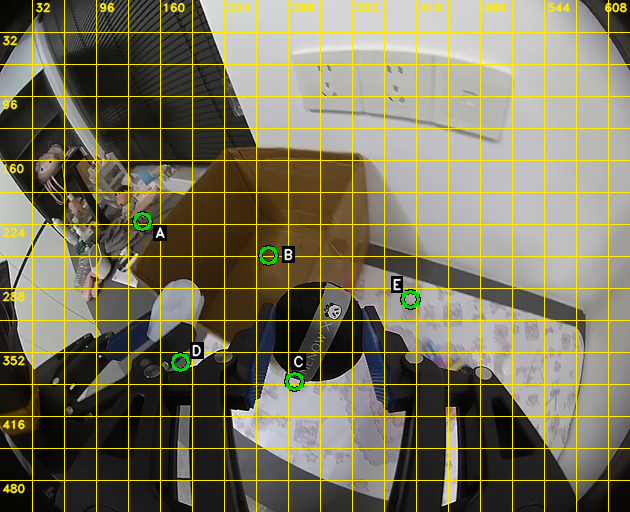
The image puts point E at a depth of 42 cm.
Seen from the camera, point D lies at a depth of 42 cm.
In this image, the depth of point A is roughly 76 cm.
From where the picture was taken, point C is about 37 cm away.
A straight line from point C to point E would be 25 cm long.
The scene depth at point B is 52 cm.
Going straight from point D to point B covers 31 cm.
